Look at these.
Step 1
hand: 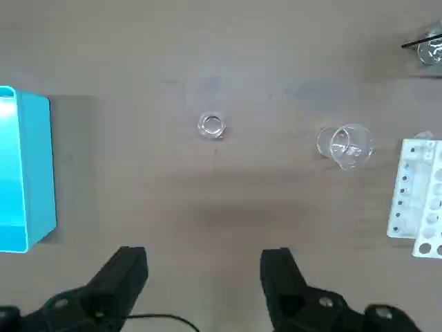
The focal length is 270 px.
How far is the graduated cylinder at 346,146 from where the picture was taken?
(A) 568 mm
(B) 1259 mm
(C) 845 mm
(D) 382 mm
(A) 568 mm

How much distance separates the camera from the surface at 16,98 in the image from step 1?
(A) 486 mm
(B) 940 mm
(A) 486 mm

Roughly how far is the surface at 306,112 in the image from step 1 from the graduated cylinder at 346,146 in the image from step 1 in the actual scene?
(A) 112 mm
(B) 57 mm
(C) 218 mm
(A) 112 mm

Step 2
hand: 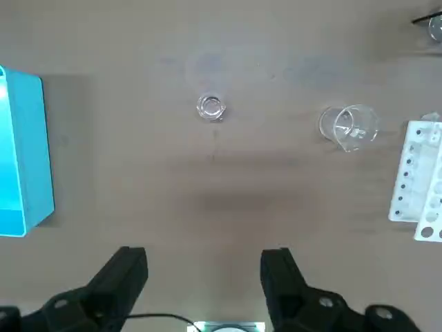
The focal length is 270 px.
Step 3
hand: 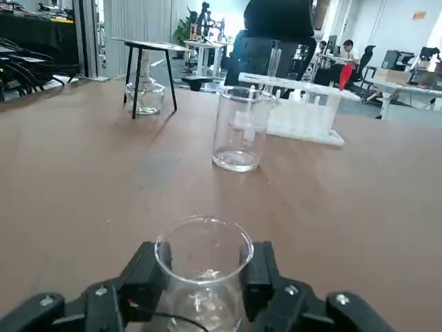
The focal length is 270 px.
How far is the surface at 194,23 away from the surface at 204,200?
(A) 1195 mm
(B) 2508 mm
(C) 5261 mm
(C) 5261 mm

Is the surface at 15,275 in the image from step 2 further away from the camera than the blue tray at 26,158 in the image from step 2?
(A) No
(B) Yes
(B) Yes

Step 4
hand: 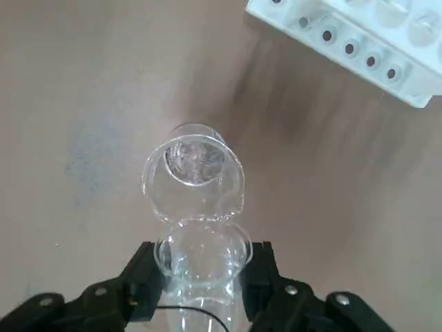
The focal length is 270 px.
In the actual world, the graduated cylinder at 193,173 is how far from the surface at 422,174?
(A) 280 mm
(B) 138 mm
(A) 280 mm

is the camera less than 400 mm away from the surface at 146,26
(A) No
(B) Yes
(B) Yes

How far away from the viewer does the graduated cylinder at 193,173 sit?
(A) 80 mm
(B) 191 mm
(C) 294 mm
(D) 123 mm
(C) 294 mm

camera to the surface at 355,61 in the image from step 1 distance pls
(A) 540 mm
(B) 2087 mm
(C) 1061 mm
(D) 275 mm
(A) 540 mm

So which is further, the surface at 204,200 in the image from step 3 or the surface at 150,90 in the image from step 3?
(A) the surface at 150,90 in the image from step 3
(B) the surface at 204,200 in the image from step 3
(A) the surface at 150,90 in the image from step 3

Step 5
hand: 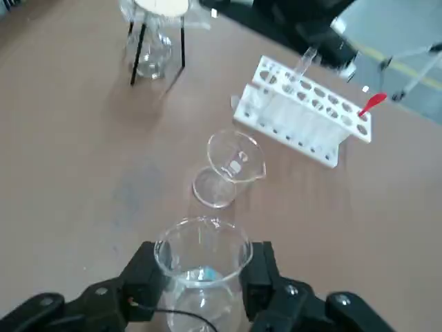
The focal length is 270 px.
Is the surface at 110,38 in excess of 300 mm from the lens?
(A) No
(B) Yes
(B) Yes

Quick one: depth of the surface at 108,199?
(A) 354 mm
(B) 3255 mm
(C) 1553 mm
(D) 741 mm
(A) 354 mm

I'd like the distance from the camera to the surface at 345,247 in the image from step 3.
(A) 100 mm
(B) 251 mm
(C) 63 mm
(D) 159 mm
(B) 251 mm

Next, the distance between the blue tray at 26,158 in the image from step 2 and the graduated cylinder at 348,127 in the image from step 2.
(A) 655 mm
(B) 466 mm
(A) 655 mm

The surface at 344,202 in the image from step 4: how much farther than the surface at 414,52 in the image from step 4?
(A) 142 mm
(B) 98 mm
(A) 142 mm

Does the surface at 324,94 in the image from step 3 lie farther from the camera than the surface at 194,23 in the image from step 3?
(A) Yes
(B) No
(B) No

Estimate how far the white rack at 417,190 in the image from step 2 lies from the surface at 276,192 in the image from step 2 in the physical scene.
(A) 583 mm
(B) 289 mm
(B) 289 mm

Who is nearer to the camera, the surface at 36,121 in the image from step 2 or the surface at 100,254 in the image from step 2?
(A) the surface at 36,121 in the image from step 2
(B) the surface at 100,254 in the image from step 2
(A) the surface at 36,121 in the image from step 2

